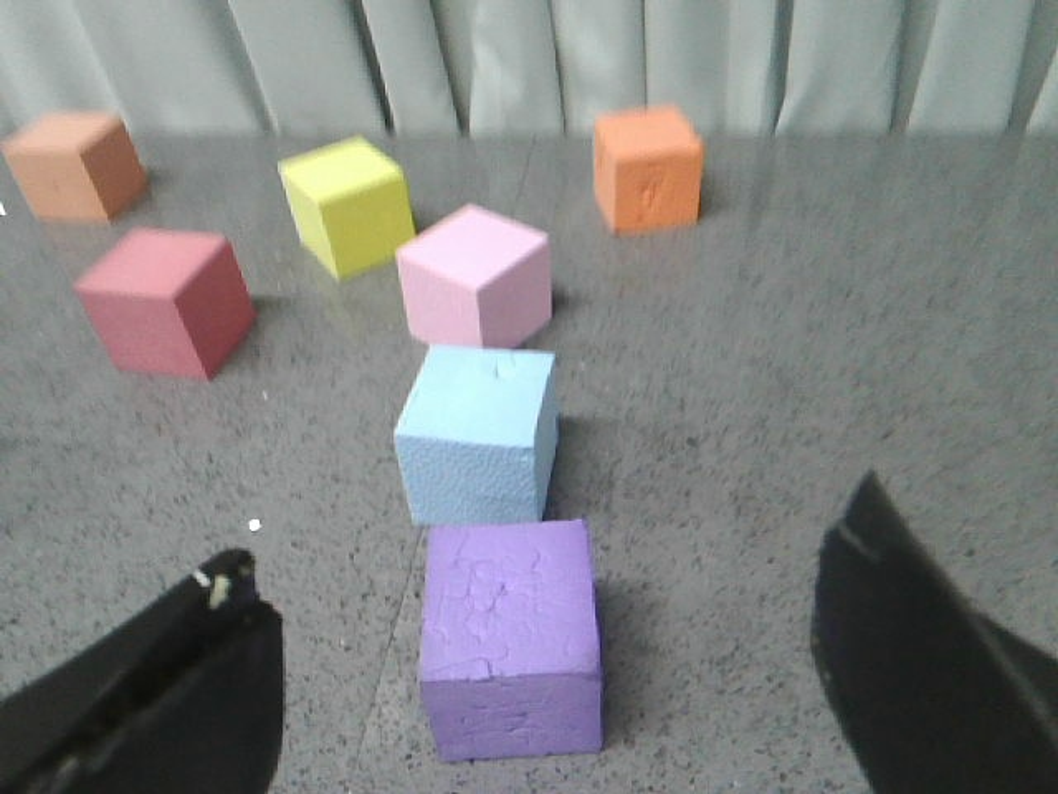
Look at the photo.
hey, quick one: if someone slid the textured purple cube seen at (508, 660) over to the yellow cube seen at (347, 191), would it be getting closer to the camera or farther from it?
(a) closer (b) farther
b
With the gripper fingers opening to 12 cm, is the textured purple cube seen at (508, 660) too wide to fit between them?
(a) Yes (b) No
b
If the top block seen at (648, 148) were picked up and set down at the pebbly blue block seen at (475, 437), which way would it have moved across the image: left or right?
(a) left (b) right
a
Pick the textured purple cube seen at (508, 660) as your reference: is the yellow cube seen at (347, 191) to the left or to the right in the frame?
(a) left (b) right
a
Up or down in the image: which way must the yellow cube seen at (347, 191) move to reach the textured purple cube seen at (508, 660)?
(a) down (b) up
a
